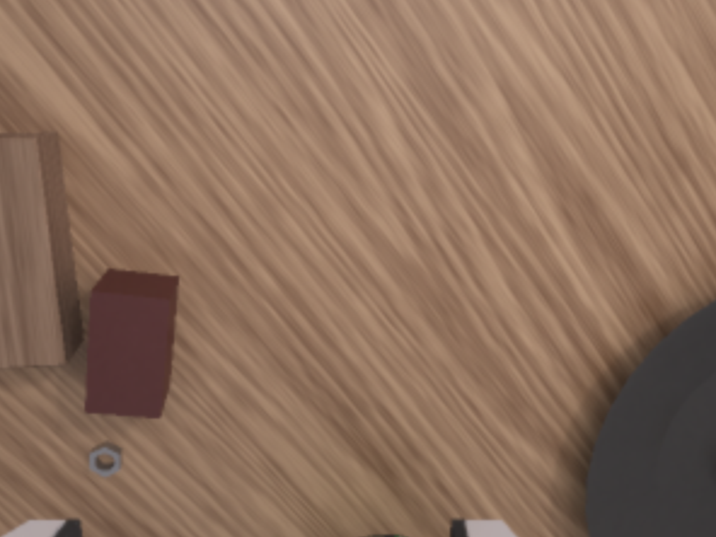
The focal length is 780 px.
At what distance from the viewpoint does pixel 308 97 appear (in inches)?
12.61

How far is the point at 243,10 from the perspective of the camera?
31.0 centimetres

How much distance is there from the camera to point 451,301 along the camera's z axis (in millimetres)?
347

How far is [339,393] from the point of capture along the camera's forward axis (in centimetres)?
35.1

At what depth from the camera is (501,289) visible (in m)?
0.349

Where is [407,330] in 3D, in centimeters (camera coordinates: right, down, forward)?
(2.2, 2.8, 34.8)

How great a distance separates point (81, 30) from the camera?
0.305 m

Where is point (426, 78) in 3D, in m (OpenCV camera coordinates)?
(0.028, -0.076, 0.324)

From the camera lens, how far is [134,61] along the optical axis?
1.015 feet

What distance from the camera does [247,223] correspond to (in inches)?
12.93

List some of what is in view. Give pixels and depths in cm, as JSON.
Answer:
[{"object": "nut", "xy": [107, 451], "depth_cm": 33.6}, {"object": "block", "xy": [131, 344], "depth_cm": 29.6}]
